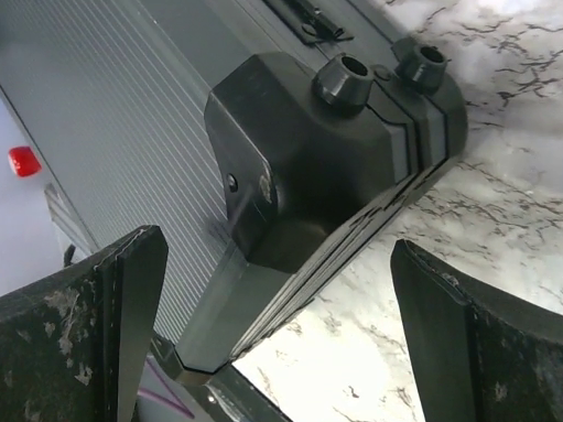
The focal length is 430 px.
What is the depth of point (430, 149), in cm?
14.0
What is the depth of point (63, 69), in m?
0.21
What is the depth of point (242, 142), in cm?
11.9
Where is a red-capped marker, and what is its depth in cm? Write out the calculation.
Pixel: (25, 164)
Opposite edges: (16, 147), (30, 175)
Size in pixels = √((30 - 16)² + (175 - 147)²) = 31 px
Physical size ≈ 3.4 cm
Depth = focal length × physical size / size in pixels = 430 × 3.4 / 31 = 47.2 cm
